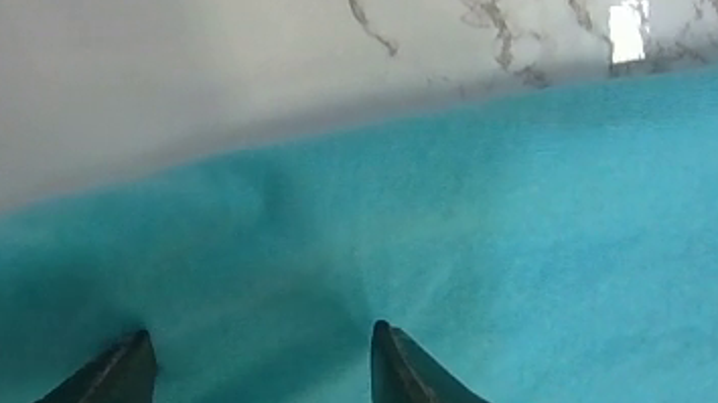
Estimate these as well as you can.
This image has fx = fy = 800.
How far must I push the gripper forward so the fingertips line up with the turquoise cloth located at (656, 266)? Tell me briefly. Answer: Roughly 0.9 inches ahead of the tips.
am I lined up on the turquoise cloth to within 2 inches Answer: no
